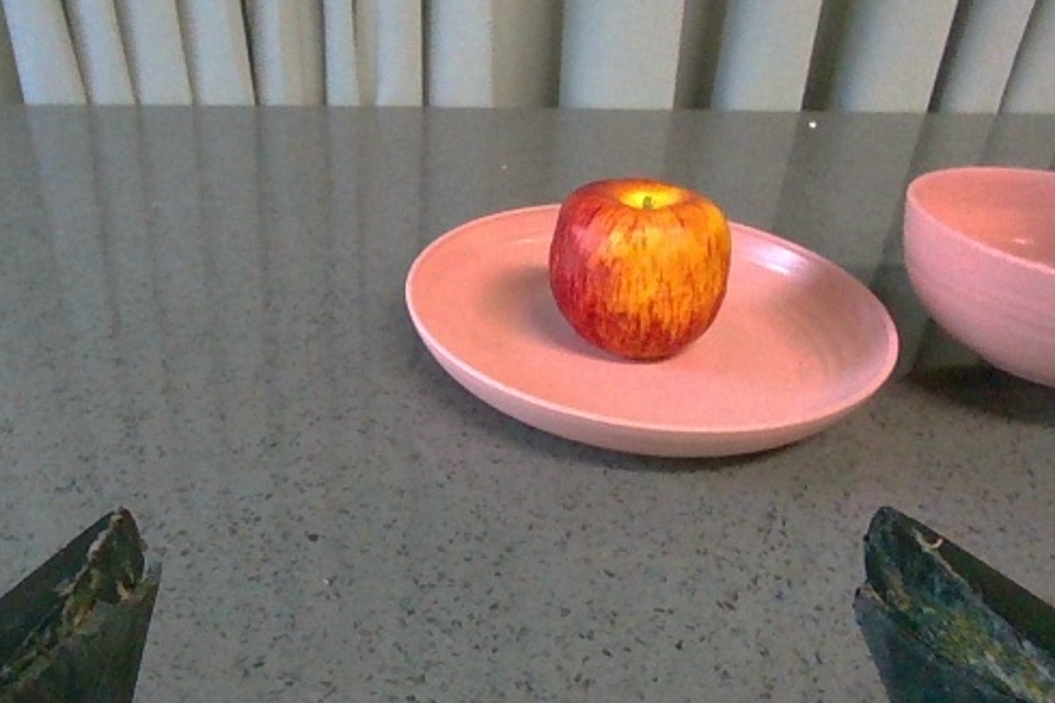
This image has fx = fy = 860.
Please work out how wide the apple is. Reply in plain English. It's about 6.8 centimetres across.
